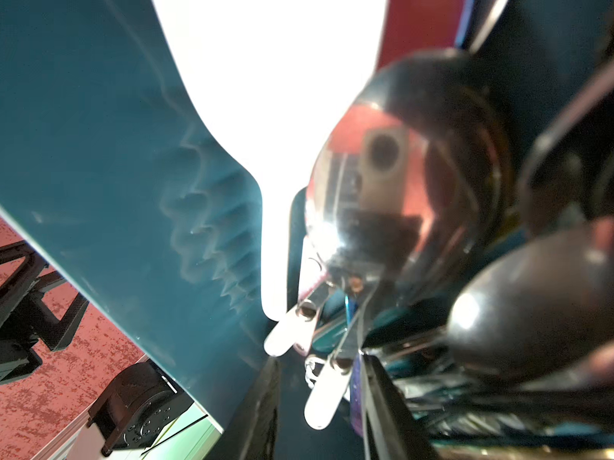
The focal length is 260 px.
So how far away from us is the spot at (144, 409) in this picture?
Answer:
Depth: 33 cm.
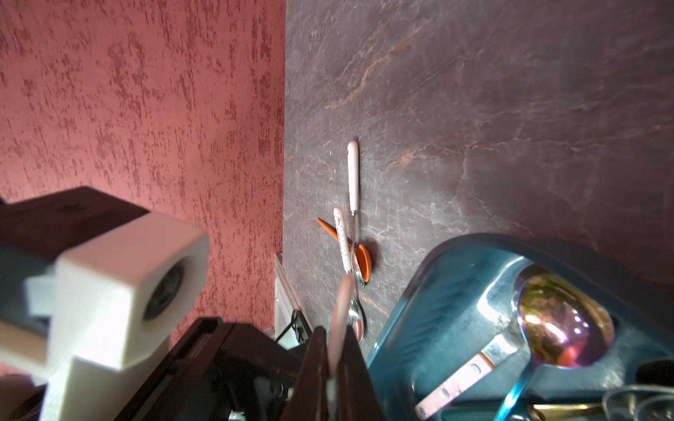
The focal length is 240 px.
So how far away from us is the shorter white-handled spoon @ (341, 236) in this picture?
Answer:
Depth: 32 cm.
